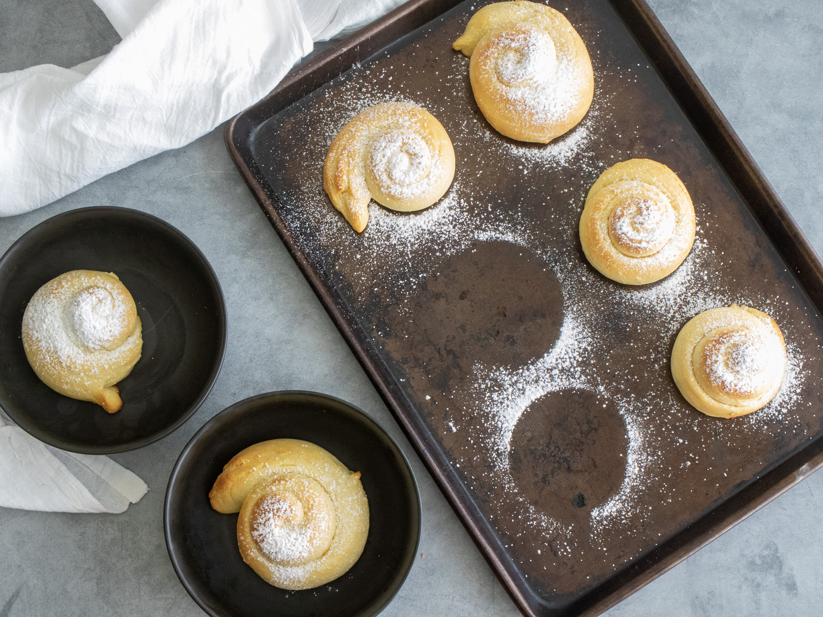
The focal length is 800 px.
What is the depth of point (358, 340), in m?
0.599
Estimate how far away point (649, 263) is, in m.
0.593
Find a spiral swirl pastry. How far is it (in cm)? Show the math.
Position in the image: (293, 512)
Endpoints: (237, 454), (349, 567)
Apparent span = √((349 − 237)² + (567 − 454)²) = 159 px
Real span ≈ 11.0 cm
Distance = focal length × real span / apparent span = 800 × 11.0 / 159 = 55.3 cm
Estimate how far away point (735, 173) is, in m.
0.626
